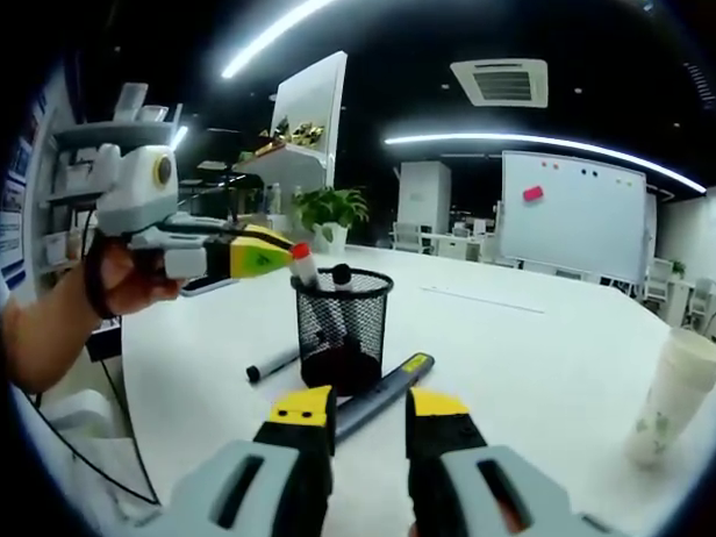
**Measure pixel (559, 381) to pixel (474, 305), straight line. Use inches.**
11 in.

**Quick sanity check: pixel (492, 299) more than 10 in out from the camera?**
Yes.

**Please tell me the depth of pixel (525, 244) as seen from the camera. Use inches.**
41 in.

